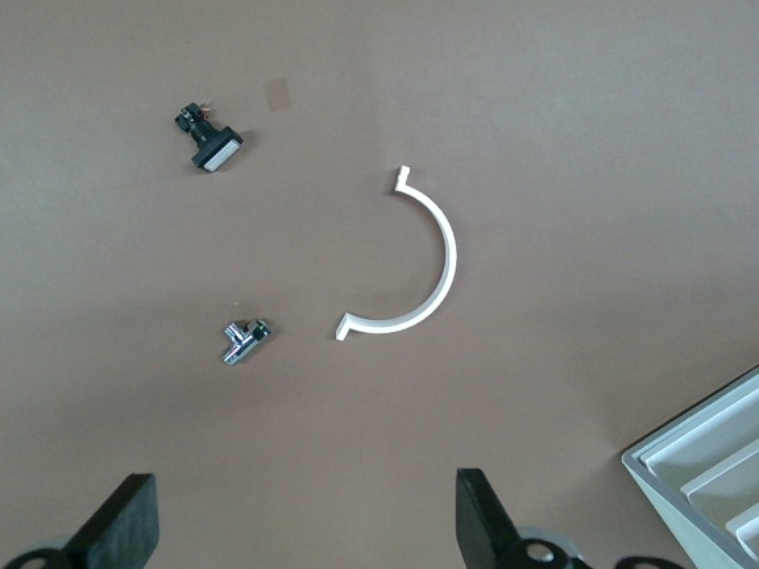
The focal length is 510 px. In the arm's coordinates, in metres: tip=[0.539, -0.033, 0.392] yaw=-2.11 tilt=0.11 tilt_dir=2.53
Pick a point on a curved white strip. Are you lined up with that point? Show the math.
Curved white strip: pixel (351, 323)
Where the gripper would land: (334, 274)
Gap right in the picture ≈ 0.017 m
Gap up in the picture ≈ -0.050 m
Picture right, in the arm's axes = (cos(yaw), sin(yaw)) = (cos(-2.11), sin(-2.11)) = (-0.513, -0.858)
Picture up, in the arm's axes = (-sin(yaw), cos(yaw)) = (0.858, -0.513)
Move = gap right × picture right + gap up × picture up = 0.017 × (-0.513, -0.858) + (-0.050) × (0.858, -0.513) = (-0.052, 0.011) m
Target = tip + move = (0.539, -0.033) + (-0.052, 0.011) = (0.487, -0.022) m
Distance to move = √((-0.052)² + 0.011²) = 0.053 m
Lined up (within 0.02 m)? 0.053 ≥ 0.02, so no
